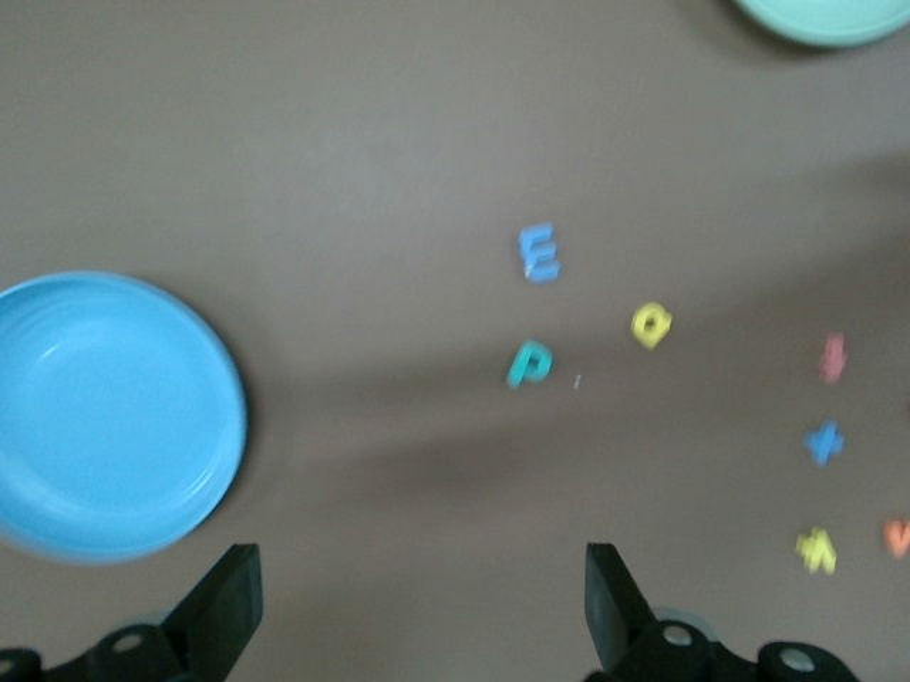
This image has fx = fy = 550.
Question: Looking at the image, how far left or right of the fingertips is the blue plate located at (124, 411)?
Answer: 229 mm left

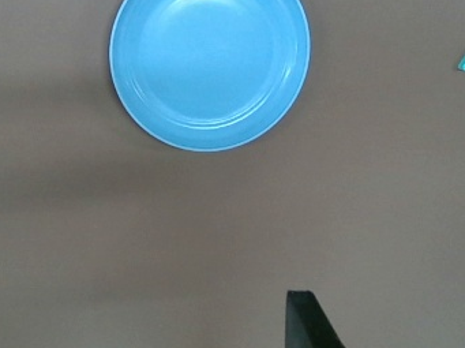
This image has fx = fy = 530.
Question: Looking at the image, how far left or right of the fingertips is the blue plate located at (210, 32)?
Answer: 55 mm right

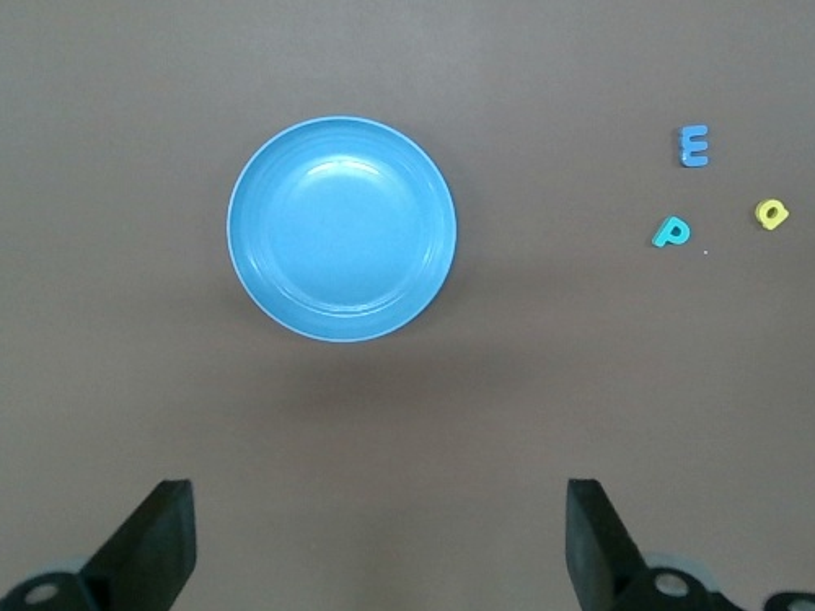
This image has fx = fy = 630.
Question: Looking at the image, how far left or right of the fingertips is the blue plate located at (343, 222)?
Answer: 61 mm left

